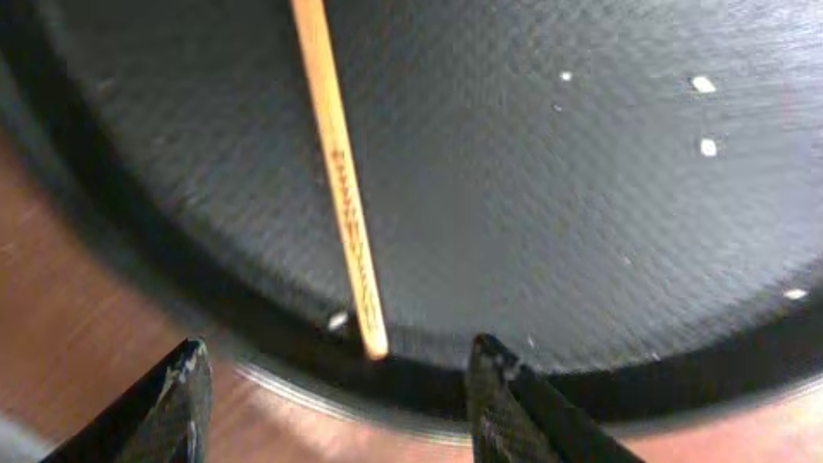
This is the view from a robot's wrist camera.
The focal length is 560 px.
In the left-right direction, how far is the round black tray at 687,236 from the fingers in cm? No need to be exact. Use a full sentence.
The sideways correction needed to align the end effector with the round black tray at 687,236 is 12 cm to the right.

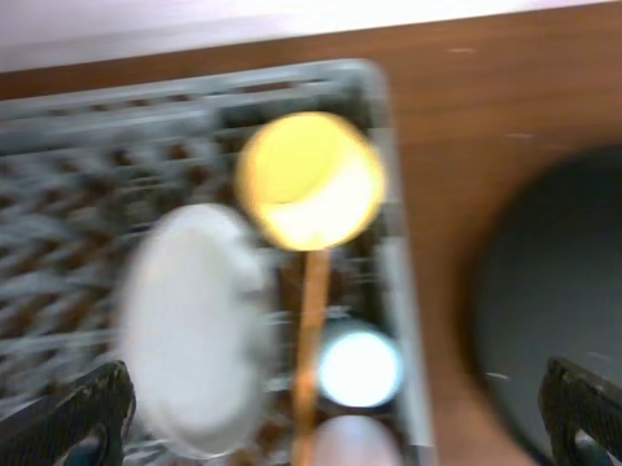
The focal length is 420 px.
In the left-right direction, how far is the yellow bowl at 310,183 from the fingers in cm? No need to be exact. Use a full sentence.
The sideways correction needed to align the end effector with the yellow bowl at 310,183 is 2 cm to the left.

